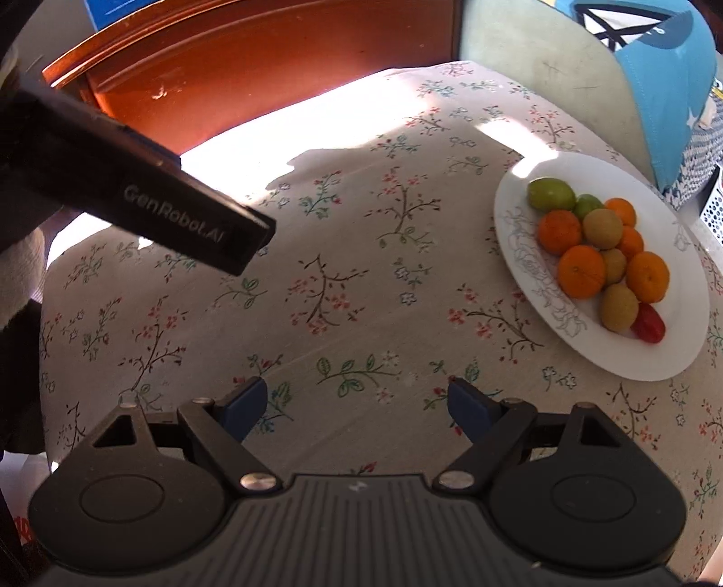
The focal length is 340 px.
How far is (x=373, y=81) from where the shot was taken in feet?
1.098

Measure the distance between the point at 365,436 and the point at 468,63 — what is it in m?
0.455

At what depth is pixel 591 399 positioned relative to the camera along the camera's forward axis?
0.515 ft

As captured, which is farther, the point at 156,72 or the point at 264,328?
the point at 156,72

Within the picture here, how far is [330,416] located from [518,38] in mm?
442

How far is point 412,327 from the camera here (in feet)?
0.621

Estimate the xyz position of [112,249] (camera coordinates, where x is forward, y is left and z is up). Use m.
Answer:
(0.241, 0.220, 0.048)

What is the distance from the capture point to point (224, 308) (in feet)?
0.669

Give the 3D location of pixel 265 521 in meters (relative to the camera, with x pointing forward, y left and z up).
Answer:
(0.045, 0.015, -0.035)

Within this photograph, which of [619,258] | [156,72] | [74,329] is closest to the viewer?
[619,258]

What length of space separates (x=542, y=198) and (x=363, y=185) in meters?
0.135

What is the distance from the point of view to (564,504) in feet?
0.143

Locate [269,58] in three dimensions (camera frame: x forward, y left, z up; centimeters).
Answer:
(27.4, 9.1, 25.5)

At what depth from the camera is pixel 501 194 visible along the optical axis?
0.217 metres

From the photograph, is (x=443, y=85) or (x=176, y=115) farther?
(x=443, y=85)

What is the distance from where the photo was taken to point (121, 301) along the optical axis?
0.695 ft

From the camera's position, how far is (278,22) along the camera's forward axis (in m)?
0.241

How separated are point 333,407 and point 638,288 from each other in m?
0.198

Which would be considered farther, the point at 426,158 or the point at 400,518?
the point at 426,158

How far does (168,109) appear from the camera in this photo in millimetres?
261

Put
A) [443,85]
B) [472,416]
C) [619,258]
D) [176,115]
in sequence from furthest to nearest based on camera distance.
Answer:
[443,85], [176,115], [619,258], [472,416]

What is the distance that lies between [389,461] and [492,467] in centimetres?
10.4
